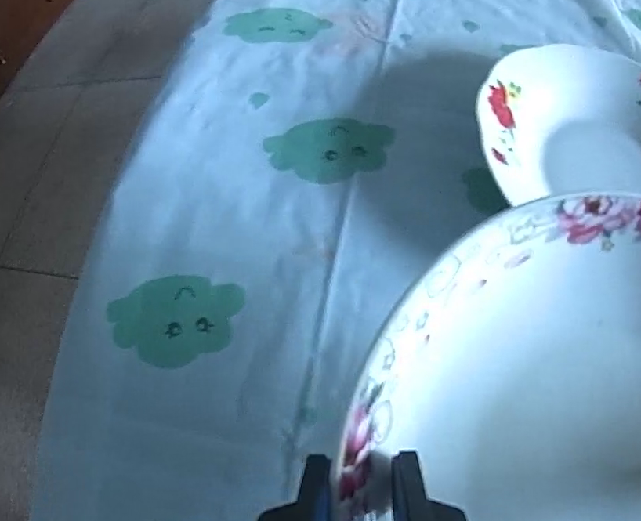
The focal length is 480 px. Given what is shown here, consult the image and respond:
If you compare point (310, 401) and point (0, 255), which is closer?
point (310, 401)

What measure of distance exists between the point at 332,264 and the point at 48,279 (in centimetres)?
121.5

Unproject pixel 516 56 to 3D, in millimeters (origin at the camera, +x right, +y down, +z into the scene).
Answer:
(106, -121, 240)

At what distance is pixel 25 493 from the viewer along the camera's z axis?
93.7 cm

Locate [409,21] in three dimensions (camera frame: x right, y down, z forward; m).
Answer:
(0.056, -0.167, 0.299)

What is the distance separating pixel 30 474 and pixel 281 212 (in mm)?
1145

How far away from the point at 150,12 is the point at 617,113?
1.88 m

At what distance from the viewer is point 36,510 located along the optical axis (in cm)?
18.1

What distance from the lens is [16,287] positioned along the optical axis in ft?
3.86

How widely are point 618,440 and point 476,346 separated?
0.06 m

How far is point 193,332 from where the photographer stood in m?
0.21

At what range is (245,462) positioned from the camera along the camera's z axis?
7.30 inches

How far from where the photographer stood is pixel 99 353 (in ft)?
0.69

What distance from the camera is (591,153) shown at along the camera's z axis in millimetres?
243

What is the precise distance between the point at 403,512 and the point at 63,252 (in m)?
1.33

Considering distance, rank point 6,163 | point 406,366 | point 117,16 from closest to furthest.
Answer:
point 406,366 → point 6,163 → point 117,16

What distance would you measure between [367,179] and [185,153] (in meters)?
0.10

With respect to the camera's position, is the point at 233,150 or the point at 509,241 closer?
the point at 509,241

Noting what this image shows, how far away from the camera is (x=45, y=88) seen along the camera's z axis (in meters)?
1.52

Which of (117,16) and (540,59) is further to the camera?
(117,16)

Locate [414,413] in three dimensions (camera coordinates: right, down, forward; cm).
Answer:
(2.6, 4.2, 12.6)

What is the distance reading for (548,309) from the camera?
136 mm

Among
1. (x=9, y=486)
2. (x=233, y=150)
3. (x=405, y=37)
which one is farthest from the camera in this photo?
(x=9, y=486)
